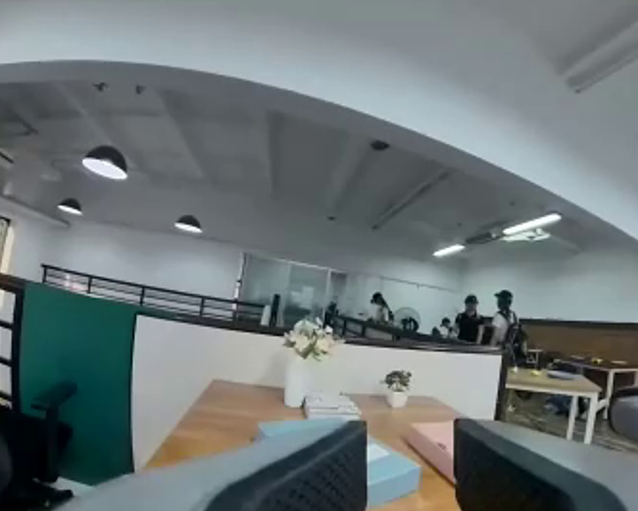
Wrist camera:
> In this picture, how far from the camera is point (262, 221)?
20.9 ft
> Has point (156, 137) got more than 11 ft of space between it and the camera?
Yes
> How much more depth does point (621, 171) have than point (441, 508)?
4.7 ft
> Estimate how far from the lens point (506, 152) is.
5.3 ft
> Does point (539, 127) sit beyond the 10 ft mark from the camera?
No
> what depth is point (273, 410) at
3.0 ft
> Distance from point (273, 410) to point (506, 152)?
6.4 ft
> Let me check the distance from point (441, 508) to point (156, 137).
19.3 ft
